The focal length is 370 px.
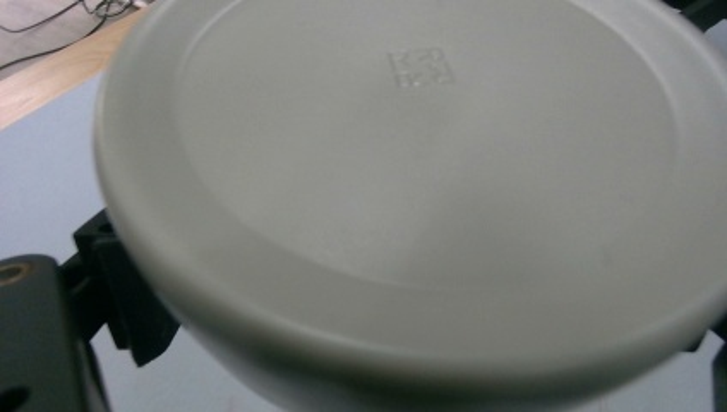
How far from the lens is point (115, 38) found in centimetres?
37.2

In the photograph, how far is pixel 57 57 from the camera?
0.35 metres

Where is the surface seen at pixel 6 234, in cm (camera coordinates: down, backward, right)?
(1.7, -22.1, -21.4)

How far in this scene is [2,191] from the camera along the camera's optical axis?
239mm

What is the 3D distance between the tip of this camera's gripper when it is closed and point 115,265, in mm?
66

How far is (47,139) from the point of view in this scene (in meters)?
0.27

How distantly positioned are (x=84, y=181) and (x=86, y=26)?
1.79 meters

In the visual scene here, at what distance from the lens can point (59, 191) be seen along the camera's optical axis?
0.788 ft

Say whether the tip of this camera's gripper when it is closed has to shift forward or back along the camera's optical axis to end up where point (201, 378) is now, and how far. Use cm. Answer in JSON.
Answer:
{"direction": "forward", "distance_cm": 6.9}

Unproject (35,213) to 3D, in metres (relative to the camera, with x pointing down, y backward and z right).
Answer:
(0.005, -0.230, -0.205)

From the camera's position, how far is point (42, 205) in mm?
234

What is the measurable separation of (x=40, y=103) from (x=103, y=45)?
94 millimetres

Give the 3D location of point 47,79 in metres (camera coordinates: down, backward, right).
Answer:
(-0.112, -0.327, -0.281)

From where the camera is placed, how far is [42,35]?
1.50m

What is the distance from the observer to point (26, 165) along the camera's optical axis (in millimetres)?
252

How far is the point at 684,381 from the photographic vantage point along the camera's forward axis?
17.8 centimetres

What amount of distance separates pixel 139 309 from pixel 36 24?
2.11 meters

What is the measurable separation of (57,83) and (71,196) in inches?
6.20

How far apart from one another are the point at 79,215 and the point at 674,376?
0.34 meters

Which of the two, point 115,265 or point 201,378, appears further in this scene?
point 201,378

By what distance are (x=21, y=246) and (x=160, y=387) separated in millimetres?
129
